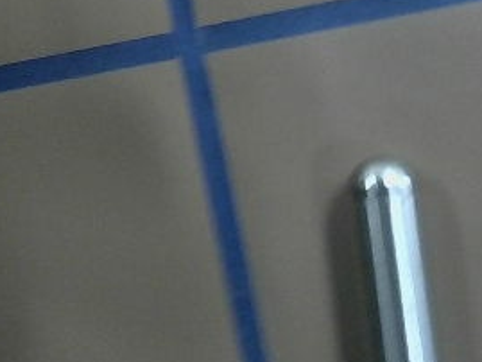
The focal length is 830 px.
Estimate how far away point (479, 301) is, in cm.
29.2
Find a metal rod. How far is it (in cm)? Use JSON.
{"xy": [384, 190], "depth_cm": 29.0}
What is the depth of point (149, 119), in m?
0.299
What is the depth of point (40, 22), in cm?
30.1
